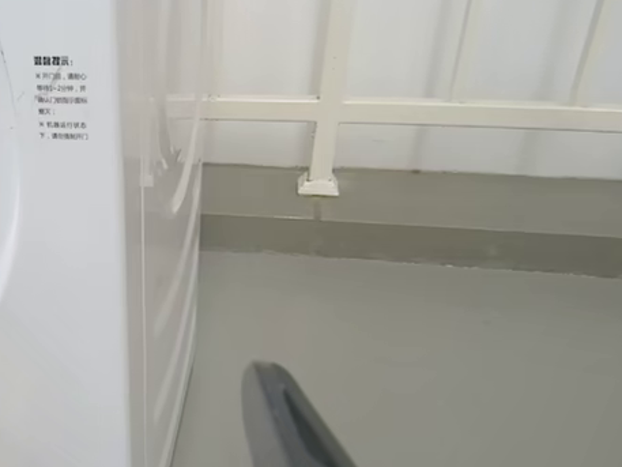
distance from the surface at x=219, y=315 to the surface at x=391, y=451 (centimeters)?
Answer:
~32.8 cm
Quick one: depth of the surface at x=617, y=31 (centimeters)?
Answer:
That's 121.6 cm.
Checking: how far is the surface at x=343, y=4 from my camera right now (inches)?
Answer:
The surface at x=343, y=4 sits about 43.8 in away.
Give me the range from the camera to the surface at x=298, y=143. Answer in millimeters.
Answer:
Close to 1274 mm.
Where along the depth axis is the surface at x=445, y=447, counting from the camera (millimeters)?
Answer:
823 mm from the camera.
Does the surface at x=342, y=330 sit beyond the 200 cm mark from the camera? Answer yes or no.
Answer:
No.
